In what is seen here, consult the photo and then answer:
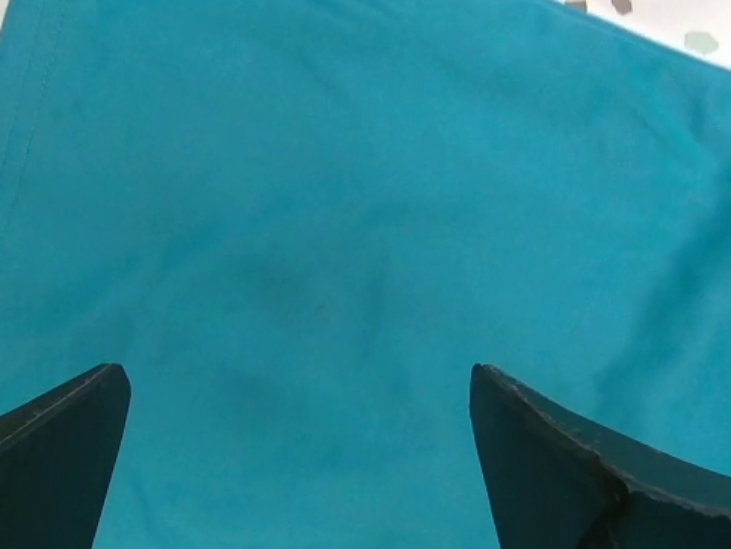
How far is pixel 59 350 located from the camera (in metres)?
0.230

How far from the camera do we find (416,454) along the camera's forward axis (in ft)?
0.803

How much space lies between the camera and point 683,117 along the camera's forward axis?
0.790 ft

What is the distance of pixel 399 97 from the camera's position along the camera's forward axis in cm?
23.1

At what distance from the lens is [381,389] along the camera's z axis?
24.1 cm

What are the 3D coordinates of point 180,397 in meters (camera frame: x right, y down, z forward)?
(-0.075, 0.050, 0.235)

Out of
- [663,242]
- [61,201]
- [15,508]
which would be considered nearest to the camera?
[15,508]

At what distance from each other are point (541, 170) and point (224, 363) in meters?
0.149

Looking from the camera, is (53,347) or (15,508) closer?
(15,508)

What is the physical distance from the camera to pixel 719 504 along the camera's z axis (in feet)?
0.217

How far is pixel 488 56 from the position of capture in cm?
23.3

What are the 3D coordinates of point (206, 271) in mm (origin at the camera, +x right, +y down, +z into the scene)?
(-64, -1, 231)

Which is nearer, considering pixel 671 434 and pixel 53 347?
pixel 53 347

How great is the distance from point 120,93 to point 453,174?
0.134 meters

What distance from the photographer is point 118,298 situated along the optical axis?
0.230 m

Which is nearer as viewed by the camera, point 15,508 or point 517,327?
point 15,508

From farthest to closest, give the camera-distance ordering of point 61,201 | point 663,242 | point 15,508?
point 663,242
point 61,201
point 15,508

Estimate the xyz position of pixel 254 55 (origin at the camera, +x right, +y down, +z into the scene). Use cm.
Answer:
(-4.3, -8.5, 22.6)

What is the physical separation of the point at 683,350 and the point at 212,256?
197mm

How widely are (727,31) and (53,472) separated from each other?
27.4 cm

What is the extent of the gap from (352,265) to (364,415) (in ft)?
0.202

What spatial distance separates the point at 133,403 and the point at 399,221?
0.130 metres

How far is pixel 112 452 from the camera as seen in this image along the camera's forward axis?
0.134m
